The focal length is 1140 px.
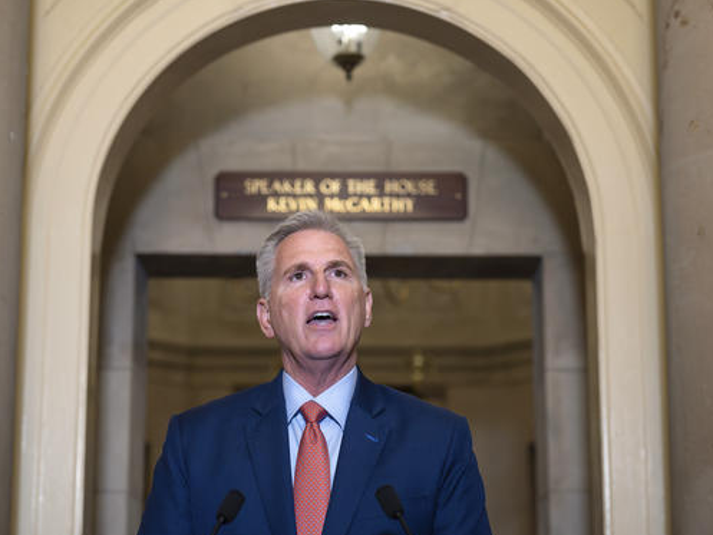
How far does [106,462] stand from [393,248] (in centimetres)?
175

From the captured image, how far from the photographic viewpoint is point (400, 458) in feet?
7.98

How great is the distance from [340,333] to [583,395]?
336 cm

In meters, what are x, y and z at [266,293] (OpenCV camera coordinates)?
(-0.22, 0.06, 2.71)

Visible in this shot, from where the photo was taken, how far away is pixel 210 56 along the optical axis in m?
4.21

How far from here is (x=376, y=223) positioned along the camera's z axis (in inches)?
224

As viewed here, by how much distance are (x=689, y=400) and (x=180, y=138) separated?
3.12 m

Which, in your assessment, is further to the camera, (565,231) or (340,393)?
(565,231)

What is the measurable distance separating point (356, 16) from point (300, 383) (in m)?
2.01

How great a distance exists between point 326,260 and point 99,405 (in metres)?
3.29

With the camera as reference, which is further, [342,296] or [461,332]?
[461,332]

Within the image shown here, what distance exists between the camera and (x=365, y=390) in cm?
256

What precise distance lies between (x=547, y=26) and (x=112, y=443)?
292cm

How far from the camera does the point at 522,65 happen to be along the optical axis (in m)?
4.01

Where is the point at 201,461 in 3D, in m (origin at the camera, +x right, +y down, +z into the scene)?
(-0.34, 0.43, 2.50)

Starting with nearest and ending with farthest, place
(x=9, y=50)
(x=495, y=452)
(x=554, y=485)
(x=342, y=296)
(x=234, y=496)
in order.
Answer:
1. (x=234, y=496)
2. (x=342, y=296)
3. (x=9, y=50)
4. (x=554, y=485)
5. (x=495, y=452)

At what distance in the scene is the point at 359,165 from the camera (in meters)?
5.79

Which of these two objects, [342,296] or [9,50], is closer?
[342,296]

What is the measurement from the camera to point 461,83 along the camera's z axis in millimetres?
5882

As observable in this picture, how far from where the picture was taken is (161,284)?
10347 mm

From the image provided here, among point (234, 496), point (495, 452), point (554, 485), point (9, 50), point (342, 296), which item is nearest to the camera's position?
point (234, 496)

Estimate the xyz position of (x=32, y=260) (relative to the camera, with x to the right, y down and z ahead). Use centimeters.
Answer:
(-108, -2, 378)

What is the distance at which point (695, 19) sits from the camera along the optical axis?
363cm
